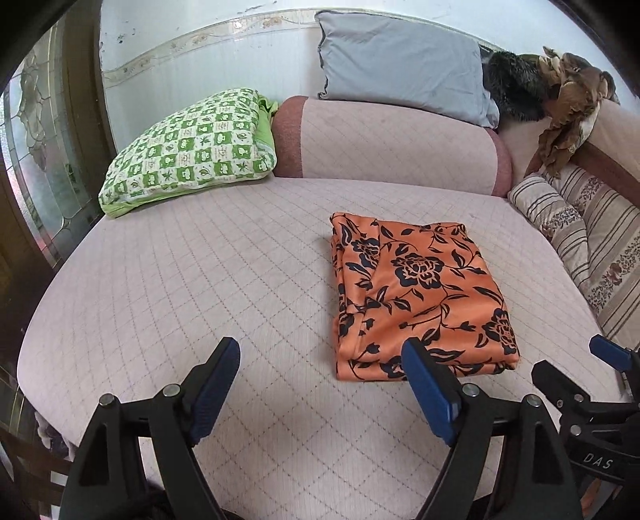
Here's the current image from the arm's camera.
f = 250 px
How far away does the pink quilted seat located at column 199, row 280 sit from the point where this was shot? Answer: The camera is 0.372 m from the pink quilted seat located at column 199, row 280.
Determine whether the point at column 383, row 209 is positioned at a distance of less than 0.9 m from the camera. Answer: yes
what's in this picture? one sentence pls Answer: A pale pink quilted sofa seat with several pillows and cushions around its back, a folded orange and black floral cloth on it, and black gripper jaws with blue pads in the foreground.
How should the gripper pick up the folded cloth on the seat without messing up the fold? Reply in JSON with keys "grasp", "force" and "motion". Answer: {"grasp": "pinch all the layers together at a folded edge", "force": "light but firm enough that layers don't slip", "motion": "lift slowly and keep it level, supporting it from below if possible"}
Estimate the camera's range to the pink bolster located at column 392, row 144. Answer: I'd estimate 0.671 m.
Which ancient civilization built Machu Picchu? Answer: The Inca built Machu Picchu in the 15th century.
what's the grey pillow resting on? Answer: the pink bolster at the back
